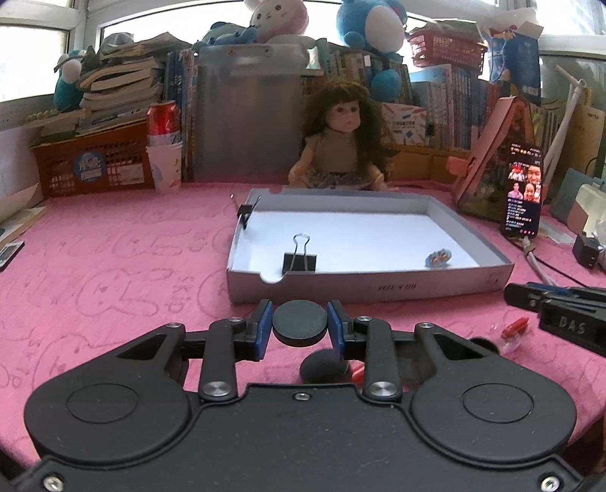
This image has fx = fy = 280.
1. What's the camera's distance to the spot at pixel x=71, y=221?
0.380 meters
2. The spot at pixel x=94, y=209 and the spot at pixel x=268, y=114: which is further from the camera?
the spot at pixel x=268, y=114
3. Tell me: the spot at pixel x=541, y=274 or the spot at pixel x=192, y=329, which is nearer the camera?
the spot at pixel x=192, y=329
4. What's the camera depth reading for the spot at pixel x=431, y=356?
0.072 meters
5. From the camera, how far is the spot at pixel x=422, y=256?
0.327 meters
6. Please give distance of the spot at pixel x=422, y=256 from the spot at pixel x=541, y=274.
0.185 meters
